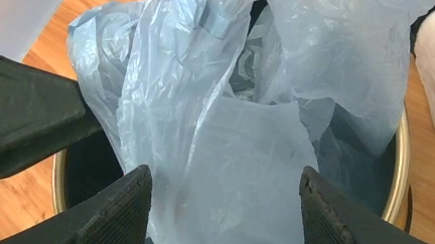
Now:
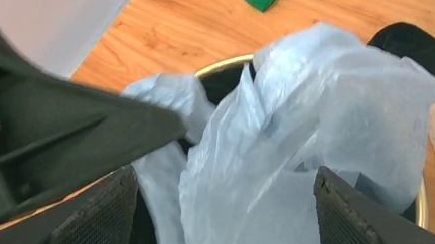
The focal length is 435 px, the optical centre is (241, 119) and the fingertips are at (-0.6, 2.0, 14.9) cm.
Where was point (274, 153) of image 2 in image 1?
[219, 53]
